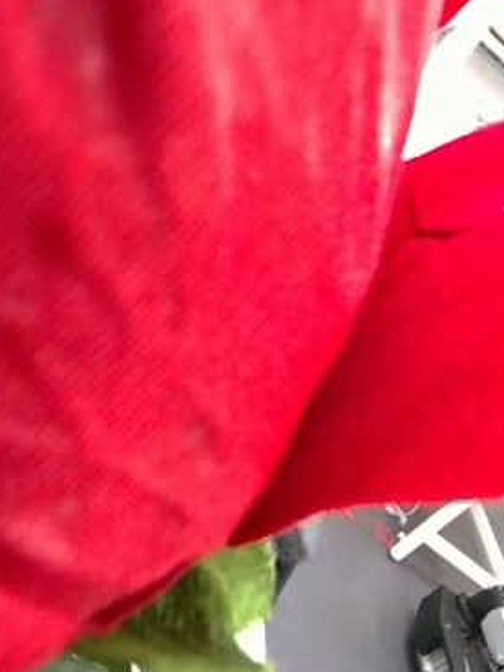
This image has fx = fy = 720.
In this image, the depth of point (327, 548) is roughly 251 cm.
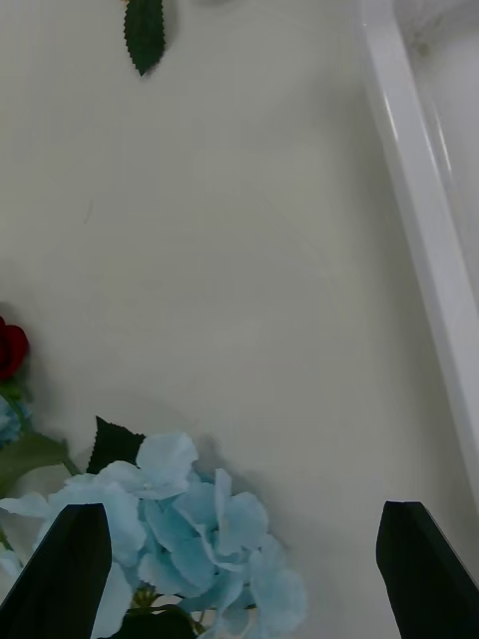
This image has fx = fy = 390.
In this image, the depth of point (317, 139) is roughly 20 cm.
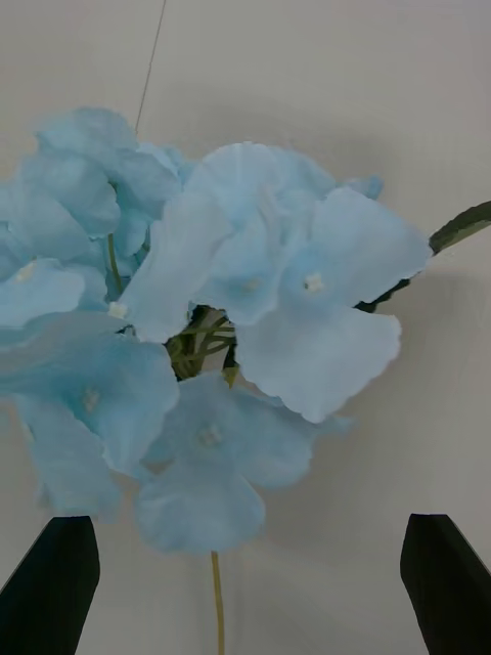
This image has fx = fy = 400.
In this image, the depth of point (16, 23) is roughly 18 cm.
